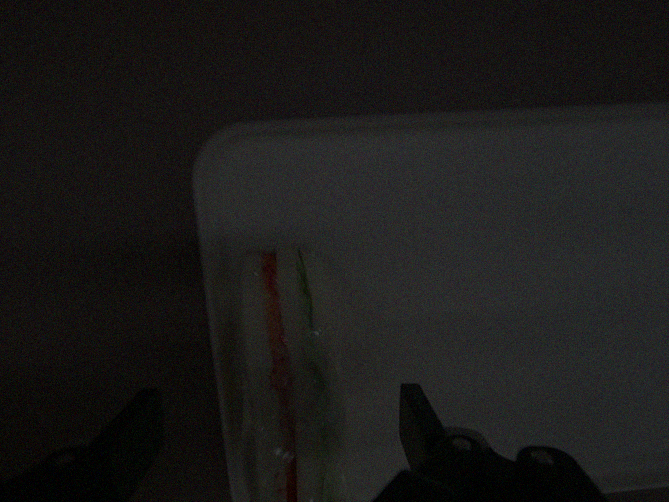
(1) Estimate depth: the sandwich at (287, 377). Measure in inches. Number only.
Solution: 7.9
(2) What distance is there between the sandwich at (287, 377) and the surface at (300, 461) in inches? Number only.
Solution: 1.5
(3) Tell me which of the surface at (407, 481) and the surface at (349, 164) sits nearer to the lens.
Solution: surface at (407, 481)
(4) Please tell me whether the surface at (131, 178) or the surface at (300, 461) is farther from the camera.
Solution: surface at (131, 178)
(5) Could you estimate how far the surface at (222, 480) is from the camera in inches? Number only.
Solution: 11.0
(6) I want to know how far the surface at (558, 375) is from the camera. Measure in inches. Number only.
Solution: 11.1
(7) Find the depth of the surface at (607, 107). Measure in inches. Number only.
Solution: 10.0
